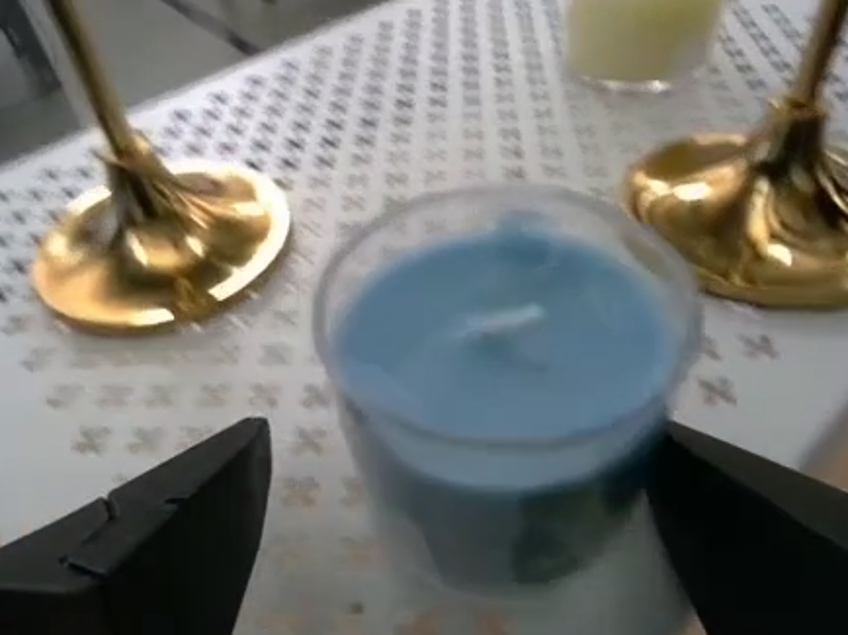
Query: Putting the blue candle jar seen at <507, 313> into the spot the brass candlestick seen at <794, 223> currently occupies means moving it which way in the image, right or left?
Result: right
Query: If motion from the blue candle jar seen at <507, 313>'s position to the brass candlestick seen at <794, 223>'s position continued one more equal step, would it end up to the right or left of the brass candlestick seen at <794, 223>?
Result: right
